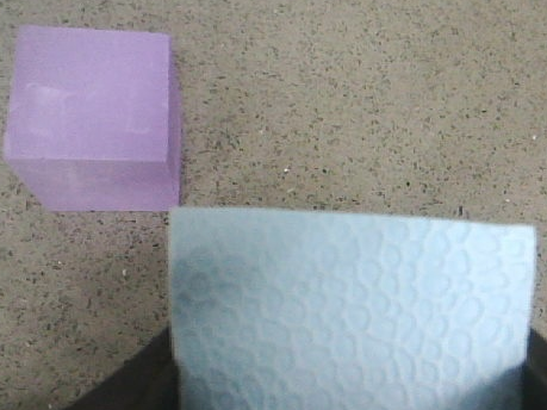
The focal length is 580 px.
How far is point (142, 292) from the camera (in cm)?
26.9
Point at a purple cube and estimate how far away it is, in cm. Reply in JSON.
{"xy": [93, 117], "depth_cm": 22.9}
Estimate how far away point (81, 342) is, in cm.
25.7
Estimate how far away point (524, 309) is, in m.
0.094
